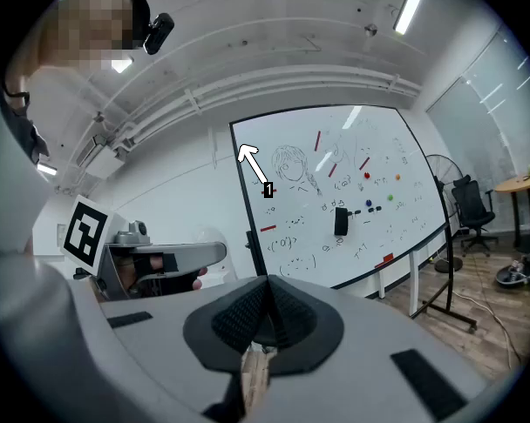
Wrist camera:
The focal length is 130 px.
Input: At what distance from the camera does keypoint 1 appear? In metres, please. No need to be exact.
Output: 0.59
